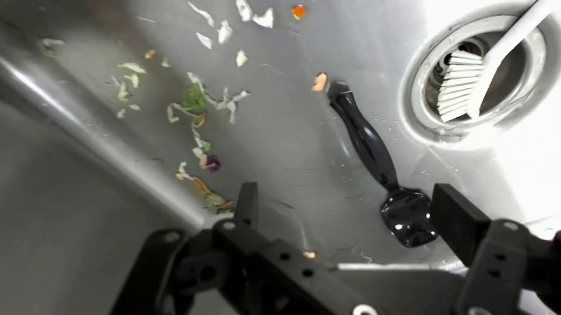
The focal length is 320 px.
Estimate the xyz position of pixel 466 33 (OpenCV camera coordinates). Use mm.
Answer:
(146, -99, 256)

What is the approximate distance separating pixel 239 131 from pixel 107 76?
0.117 meters

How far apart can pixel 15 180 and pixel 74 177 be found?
0.137 feet

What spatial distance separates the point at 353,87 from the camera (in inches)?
11.07

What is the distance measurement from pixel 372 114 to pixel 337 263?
24.5 cm

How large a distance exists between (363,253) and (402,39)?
29.5cm

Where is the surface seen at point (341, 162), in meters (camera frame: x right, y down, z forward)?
(0.061, 0.005, 0.336)

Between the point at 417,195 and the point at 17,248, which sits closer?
the point at 17,248

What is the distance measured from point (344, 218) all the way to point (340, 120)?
14.4cm

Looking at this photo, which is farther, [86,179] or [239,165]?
[239,165]

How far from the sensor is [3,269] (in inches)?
7.81

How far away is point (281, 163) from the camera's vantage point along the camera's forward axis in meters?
0.331

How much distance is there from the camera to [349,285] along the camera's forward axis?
0.269 feet

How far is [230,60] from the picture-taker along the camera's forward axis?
0.259 m

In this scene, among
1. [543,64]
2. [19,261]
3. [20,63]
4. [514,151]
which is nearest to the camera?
[19,261]

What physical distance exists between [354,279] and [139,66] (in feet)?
0.789

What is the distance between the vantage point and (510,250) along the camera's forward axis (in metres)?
0.094

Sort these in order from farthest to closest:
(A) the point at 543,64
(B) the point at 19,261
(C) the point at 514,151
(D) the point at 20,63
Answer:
1. (C) the point at 514,151
2. (A) the point at 543,64
3. (D) the point at 20,63
4. (B) the point at 19,261

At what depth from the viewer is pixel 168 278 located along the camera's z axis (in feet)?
0.291

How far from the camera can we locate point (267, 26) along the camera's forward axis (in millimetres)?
244

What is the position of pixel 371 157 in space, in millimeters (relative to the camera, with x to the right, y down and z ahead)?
(90, -1, 328)

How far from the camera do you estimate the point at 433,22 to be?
0.817 feet

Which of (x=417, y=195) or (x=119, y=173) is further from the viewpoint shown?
(x=417, y=195)
